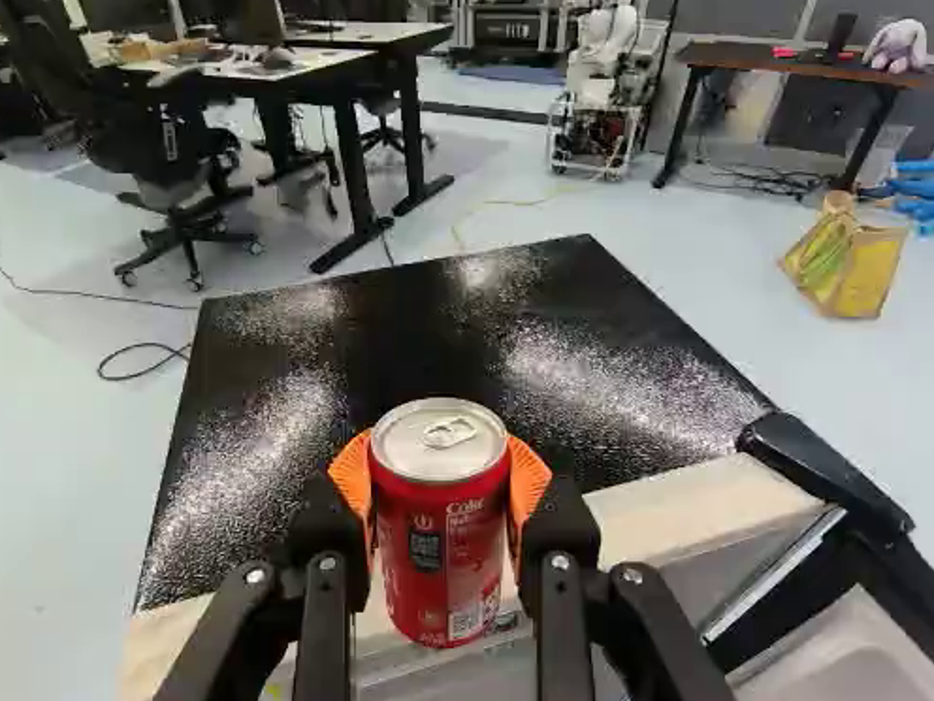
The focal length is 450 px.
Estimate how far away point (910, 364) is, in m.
1.513
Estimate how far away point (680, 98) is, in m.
2.797
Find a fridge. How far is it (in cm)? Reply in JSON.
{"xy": [405, 313], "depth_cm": 47.9}
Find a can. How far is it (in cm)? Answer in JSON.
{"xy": [445, 568], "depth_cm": 17.9}
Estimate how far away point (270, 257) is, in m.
2.208
